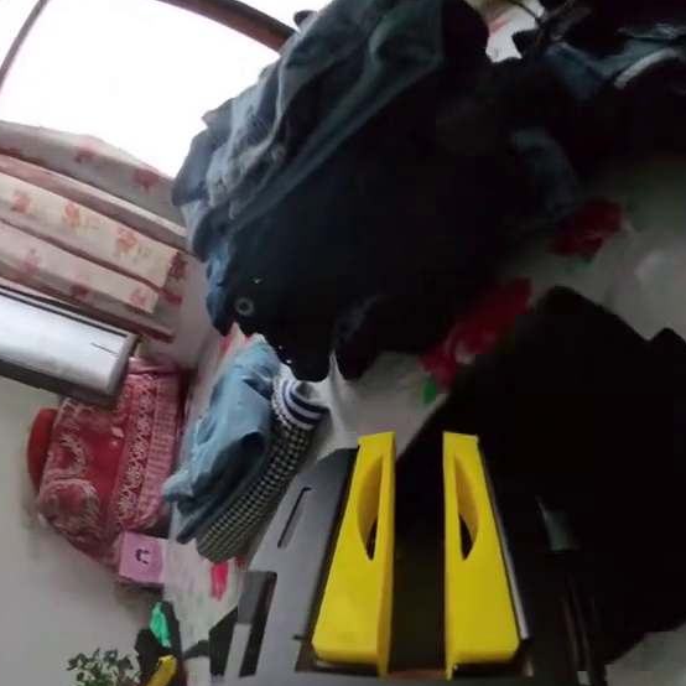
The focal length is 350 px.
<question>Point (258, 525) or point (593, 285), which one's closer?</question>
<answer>point (593, 285)</answer>
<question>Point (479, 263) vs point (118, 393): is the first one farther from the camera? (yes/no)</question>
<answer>no</answer>
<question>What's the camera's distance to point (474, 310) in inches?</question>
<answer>16.0 inches</answer>
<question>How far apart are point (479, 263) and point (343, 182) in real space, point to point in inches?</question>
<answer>7.0 inches</answer>
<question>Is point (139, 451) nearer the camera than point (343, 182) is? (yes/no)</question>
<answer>no</answer>
